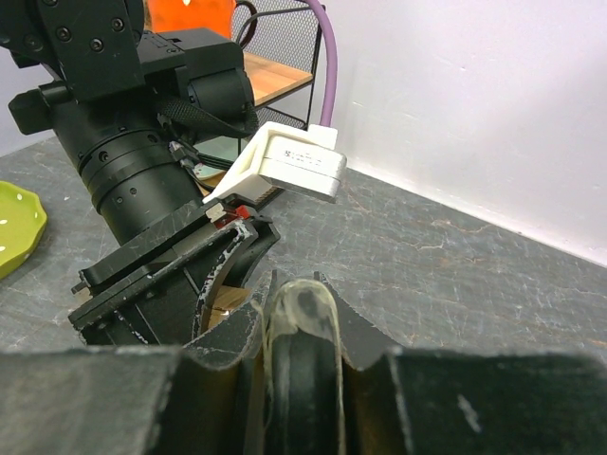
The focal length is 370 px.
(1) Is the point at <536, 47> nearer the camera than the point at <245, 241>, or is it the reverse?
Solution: point at <245, 241>
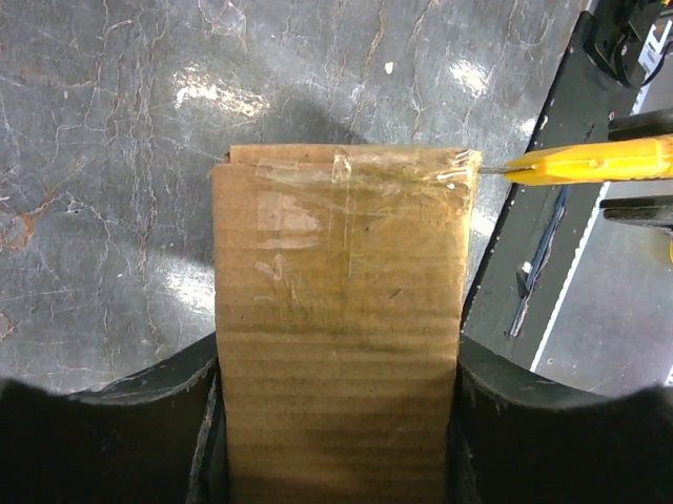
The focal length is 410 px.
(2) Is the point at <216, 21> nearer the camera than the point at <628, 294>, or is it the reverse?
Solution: point at <216, 21>
